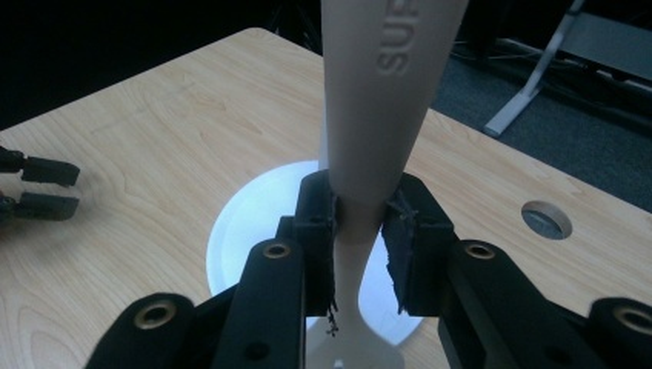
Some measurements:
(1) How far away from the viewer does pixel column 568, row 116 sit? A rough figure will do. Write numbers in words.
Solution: One thousand four hundred thirty millimetres.
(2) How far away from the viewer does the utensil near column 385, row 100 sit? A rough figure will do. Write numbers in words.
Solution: Sixty-three millimetres.
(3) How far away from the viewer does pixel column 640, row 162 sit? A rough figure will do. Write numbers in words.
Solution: One thousand two hundred fifty-two millimetres.
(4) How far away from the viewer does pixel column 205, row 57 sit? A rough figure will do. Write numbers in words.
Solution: Five hundred forty-one millimetres.
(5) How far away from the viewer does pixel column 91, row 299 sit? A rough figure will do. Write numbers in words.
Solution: Two hundred seventy-nine millimetres.
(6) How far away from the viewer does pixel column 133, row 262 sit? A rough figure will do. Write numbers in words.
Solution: Three hundred three millimetres.
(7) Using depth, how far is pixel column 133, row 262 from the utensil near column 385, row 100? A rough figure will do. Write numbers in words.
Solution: Three hundred sixteen millimetres.
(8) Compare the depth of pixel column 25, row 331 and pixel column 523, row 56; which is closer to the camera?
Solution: Pixel column 25, row 331.
